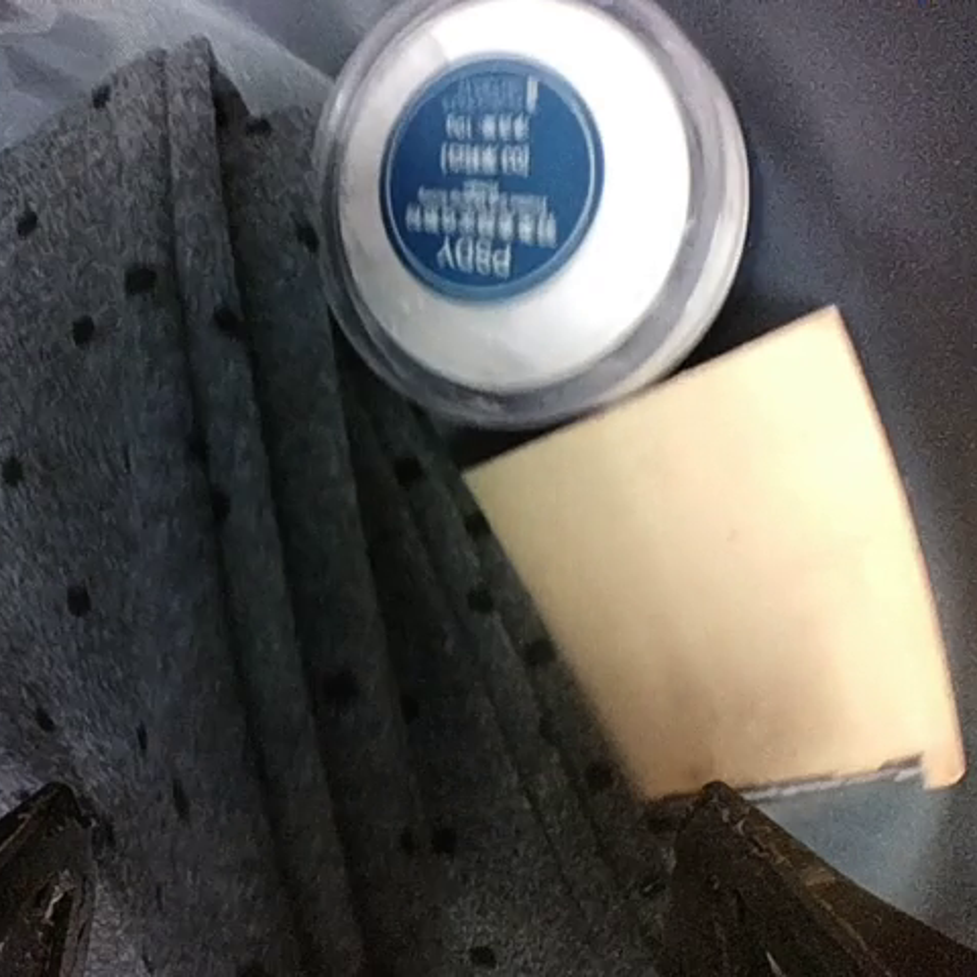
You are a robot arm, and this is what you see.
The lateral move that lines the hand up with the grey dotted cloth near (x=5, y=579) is two inches left.
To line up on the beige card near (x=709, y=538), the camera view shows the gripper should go up.
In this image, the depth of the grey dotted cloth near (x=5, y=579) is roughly four inches.
